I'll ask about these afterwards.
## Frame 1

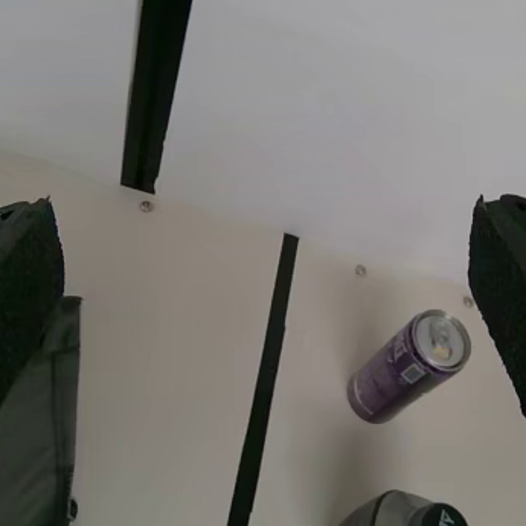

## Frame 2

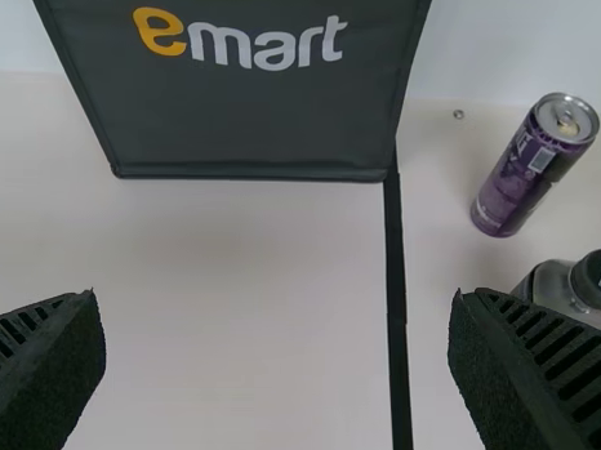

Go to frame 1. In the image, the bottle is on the right.
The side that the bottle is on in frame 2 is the right.
